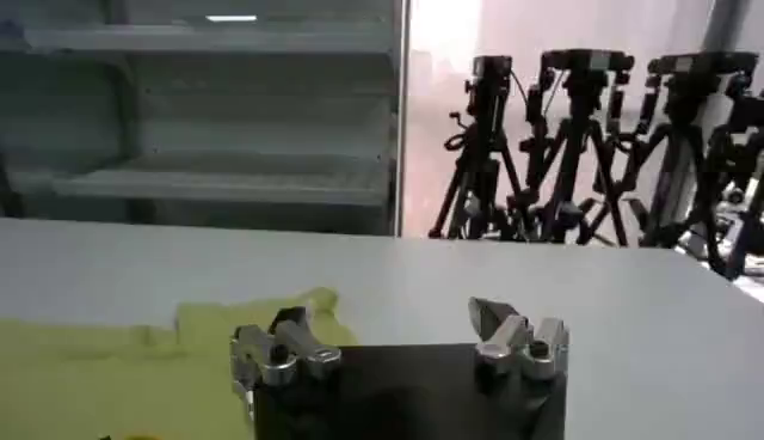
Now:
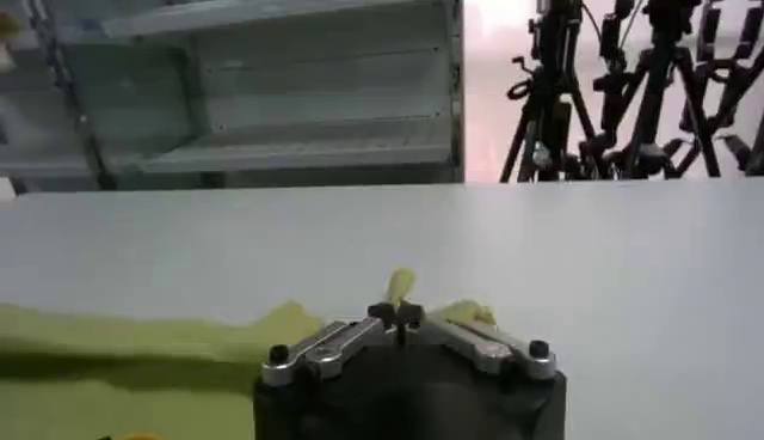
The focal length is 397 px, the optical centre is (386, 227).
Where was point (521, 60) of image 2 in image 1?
[457, 115]
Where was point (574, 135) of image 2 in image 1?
[502, 190]
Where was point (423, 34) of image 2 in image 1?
[368, 81]
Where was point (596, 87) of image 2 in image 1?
[521, 149]
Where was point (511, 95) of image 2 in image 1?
[448, 145]
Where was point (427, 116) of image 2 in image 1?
[368, 158]
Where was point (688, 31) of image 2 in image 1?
[598, 107]
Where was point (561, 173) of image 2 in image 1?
[491, 224]
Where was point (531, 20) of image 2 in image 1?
[467, 81]
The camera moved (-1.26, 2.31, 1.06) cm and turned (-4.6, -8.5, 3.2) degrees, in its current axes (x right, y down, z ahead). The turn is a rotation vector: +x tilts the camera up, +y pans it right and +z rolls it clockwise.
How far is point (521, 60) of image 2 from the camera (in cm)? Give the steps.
Same point in image 1: (457, 115)
Lens distortion: small
With the camera's turn undone = (457, 115) rotated by (4.6, 8.5, -3.2) degrees = (515, 69)
Shift in y = 69 − 60 = 9 px, too small to triangulate
Depth ≈ 103.5 cm
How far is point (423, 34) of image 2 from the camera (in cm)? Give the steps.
Same point in image 1: (368, 81)
Lens distortion: small
With the camera's turn undone = (368, 81) rotated by (4.6, 8.5, -3.2) degrees = (418, 43)
Shift in y = 43 − 34 = 9 px, too small to triangulate
Depth ≈ 119.5 cm
